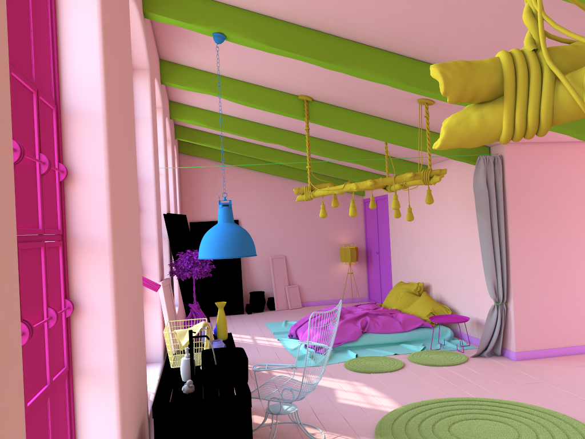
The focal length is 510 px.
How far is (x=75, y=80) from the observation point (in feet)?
7.52

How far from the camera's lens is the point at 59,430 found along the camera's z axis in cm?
210

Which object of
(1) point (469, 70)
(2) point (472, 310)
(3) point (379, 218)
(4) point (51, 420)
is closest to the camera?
(1) point (469, 70)

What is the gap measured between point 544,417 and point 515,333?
223cm

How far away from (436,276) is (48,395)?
7.86 meters

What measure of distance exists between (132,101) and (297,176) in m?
9.11

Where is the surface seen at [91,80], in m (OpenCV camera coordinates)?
(-0.92, -0.66, 2.31)

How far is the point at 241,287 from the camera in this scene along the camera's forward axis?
465 inches

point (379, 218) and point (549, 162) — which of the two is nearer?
point (549, 162)

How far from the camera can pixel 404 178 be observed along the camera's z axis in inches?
231

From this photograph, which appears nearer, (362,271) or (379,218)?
(379,218)

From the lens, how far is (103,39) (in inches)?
91.5

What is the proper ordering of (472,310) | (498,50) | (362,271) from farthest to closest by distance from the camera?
(362,271)
(472,310)
(498,50)

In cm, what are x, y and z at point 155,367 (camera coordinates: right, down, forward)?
(-126, 131, 465)

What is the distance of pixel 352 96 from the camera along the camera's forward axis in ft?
20.5

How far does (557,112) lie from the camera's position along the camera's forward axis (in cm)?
101

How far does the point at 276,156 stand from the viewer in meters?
10.5

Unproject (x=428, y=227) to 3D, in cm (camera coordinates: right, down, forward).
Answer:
(247, 3, 922)

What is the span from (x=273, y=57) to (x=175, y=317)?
2.95m

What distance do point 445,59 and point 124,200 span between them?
3.35 m

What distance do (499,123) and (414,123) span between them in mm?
5976

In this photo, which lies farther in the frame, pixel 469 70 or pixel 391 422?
pixel 391 422

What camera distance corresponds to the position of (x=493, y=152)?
279 inches
